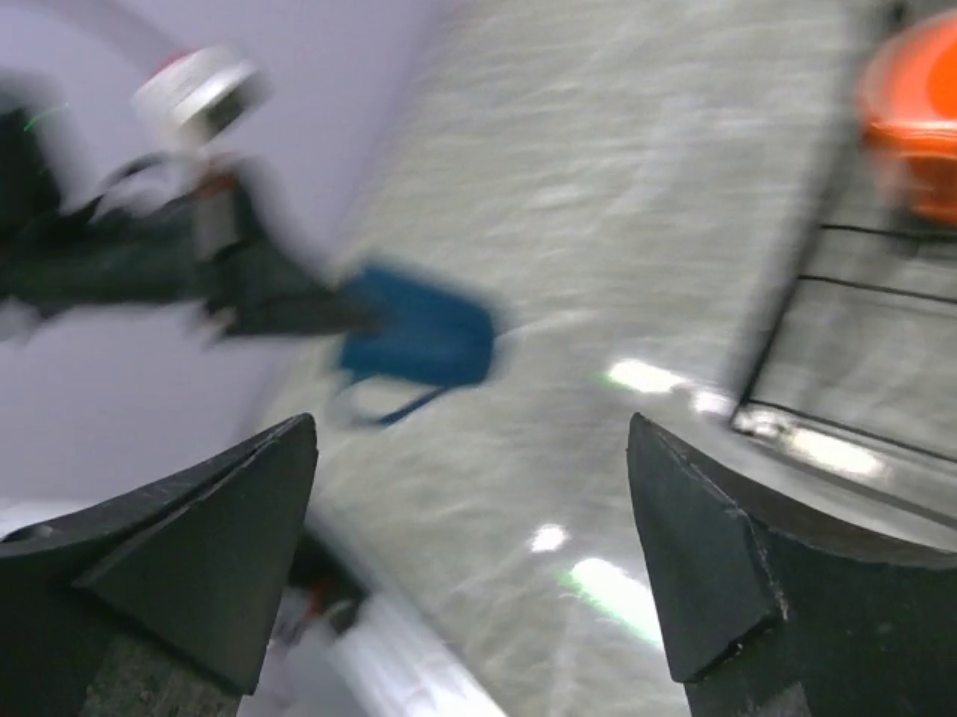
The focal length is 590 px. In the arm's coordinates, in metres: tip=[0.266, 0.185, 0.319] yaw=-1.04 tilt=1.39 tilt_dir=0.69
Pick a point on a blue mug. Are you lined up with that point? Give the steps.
Blue mug: pixel (434, 342)
Going straight down, the gripper lands at: (814, 552)
Error right in the image ≈ -0.151 m
Error up in the image ≈ 0.122 m
Image right, in the arm's axes = (cos(yaw), sin(yaw)) = (cos(-1.04), sin(-1.04)) = (0.506, -0.862)
Image up, in the arm's axes = (-sin(yaw), cos(yaw)) = (0.862, 0.506)
Move = error right * image right + error up * image up = -0.151 * (0.506, -0.862) + 0.122 * (0.862, 0.506) = (0.029, 0.192) m
Goal = tip + move = (0.266, 0.185) + (0.029, 0.192) = (0.295, 0.377) m
Length of the move = sqrt(0.029^2 + 0.192^2) = 0.194 m
Lined up (within 0.02 m)? 0.194 >= 0.02, so no
